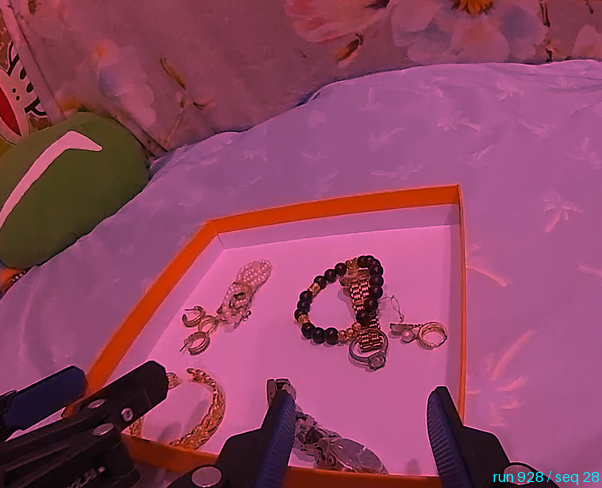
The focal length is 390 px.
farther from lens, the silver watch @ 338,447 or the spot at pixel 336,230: The spot at pixel 336,230
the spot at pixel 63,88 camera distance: 69 centimetres
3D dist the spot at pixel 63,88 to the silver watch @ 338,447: 87 centimetres
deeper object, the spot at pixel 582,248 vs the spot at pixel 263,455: The spot at pixel 582,248
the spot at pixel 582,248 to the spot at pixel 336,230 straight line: 18 centimetres
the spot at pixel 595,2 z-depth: 37 centimetres
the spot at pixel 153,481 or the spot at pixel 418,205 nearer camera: The spot at pixel 153,481
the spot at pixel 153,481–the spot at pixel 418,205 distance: 25 centimetres
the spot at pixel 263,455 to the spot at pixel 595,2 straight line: 65 centimetres
